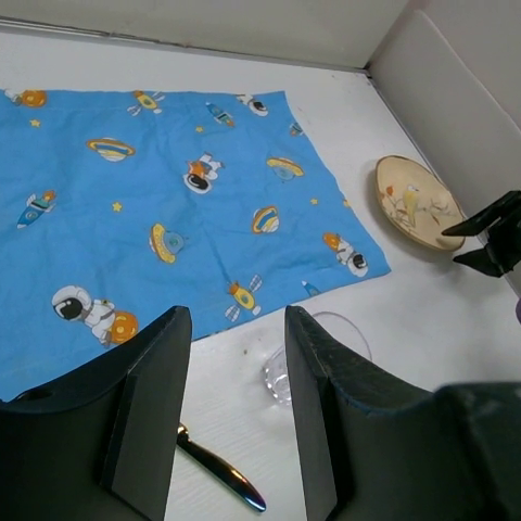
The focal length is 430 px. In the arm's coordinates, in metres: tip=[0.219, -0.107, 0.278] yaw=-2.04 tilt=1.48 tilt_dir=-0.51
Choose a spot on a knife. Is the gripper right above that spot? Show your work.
Knife: at (221, 479)
Spot straight below the gripper: (109, 446)
Gap right in the picture ≈ 0.104 m
Gap up in the picture ≈ -0.020 m
Picture right, in the arm's axes = (cos(yaw), sin(yaw)) = (cos(-2.04), sin(-2.04)) = (-0.452, -0.892)
Picture up, in the arm's axes = (-sin(yaw), cos(yaw)) = (0.892, -0.452)
Move = gap right × picture right + gap up × picture up = 0.104 × (-0.452, -0.892) + (-0.020) × (0.892, -0.452) = (-0.065, -0.084) m
Target = tip + move = (0.219, -0.107) + (-0.065, -0.084) = (0.154, -0.191) m
Distance to move = √((-0.065)² + (-0.084)²) = 0.106 m
Lined up (within 0.02 m)? 0.106 ≥ 0.02, so no
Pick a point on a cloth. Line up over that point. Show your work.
Cloth: at (118, 186)
Spot straight below the gripper: (109, 446)
Gap right in the picture ≈ -0.039 m (measured in the arm's xy plane; from this camera angle, the point appears right of the landing spot)
Gap up in the picture ≈ 0.280 m
Picture right, in the arm's axes = (cos(yaw), sin(yaw)) = (cos(-2.04), sin(-2.04)) = (-0.452, -0.892)
Picture up, in the arm's axes = (-sin(yaw), cos(yaw)) = (0.892, -0.452)
Move = gap right × picture right + gap up × picture up = -0.039 × (-0.452, -0.892) + 0.280 × (0.892, -0.452) = (0.267, -0.092) m
Target = tip + move = (0.219, -0.107) + (0.267, -0.092) = (0.486, -0.199) m
Distance to move = √(0.267² + (-0.092)²) = 0.282 m
Lined up to begin with (within 0.02 m)? 0.282 ≥ 0.02, so no
